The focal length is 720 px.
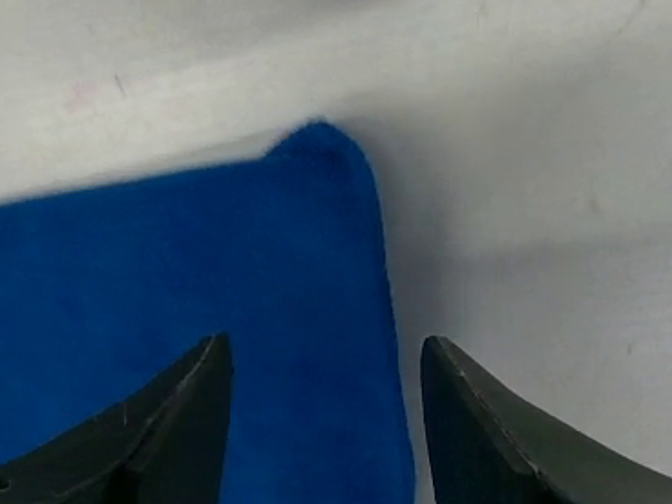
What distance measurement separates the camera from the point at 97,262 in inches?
8.85

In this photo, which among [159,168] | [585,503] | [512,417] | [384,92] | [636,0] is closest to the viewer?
[585,503]

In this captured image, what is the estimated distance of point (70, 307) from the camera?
0.23 m

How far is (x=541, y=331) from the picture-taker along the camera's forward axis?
19.3cm

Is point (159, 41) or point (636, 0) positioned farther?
point (159, 41)

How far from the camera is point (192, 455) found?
0.11 meters

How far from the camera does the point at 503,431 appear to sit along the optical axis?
0.301ft

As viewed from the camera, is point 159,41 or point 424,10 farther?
point 159,41

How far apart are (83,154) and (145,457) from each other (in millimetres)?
155

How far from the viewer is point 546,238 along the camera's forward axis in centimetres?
18.6

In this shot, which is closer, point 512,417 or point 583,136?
point 512,417

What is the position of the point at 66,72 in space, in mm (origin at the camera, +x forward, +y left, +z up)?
(213, 80, 53)

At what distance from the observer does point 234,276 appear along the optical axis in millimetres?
213

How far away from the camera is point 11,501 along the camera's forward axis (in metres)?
0.06

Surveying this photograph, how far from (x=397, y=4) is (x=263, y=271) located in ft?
0.27

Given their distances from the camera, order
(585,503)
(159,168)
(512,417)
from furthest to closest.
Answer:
(159,168) > (512,417) > (585,503)

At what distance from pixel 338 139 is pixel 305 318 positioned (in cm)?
5.3

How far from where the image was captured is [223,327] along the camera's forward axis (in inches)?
8.57

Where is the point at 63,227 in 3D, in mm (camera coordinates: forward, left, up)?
(225, 86, 8)

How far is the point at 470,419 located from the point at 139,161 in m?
0.15

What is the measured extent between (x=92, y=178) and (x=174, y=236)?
1.25 inches

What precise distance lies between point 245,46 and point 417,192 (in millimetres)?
61

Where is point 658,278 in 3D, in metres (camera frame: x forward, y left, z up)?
(0.181, -0.082, -0.007)
